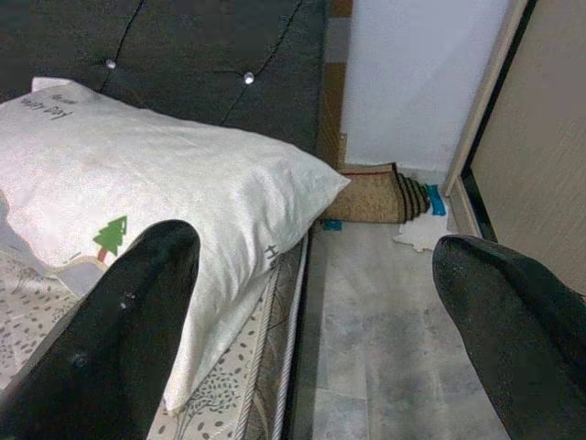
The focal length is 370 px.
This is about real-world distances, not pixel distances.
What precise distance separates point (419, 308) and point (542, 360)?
0.978 meters

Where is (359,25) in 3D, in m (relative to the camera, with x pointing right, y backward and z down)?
(0.172, -1.006, -0.523)

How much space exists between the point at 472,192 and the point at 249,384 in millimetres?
954

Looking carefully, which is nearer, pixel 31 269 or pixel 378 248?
pixel 31 269

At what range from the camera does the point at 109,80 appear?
725 millimetres

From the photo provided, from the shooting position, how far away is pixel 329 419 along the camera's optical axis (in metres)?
0.795

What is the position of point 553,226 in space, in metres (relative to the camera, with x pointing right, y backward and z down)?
(0.515, -0.742, 0.015)

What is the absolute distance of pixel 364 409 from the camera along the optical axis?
2.656ft

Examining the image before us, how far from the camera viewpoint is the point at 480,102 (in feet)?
3.476

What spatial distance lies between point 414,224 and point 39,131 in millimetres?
984

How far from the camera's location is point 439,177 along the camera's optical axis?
4.151 feet

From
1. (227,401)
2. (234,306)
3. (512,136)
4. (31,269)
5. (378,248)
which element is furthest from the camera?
(378,248)

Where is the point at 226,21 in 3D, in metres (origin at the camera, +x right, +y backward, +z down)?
(-0.117, -0.632, -0.335)

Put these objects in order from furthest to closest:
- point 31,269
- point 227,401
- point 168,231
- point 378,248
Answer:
point 378,248 → point 31,269 → point 227,401 → point 168,231

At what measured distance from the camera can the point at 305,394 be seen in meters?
0.829

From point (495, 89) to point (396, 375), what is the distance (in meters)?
0.805

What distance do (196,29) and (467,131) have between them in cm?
85.2

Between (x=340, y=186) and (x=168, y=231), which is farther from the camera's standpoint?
(x=340, y=186)

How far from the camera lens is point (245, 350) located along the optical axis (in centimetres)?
48.3

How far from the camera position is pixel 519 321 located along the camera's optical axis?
0.228ft

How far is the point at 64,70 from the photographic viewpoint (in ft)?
2.359

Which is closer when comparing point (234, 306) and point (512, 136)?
point (234, 306)

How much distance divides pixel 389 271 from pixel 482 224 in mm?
293
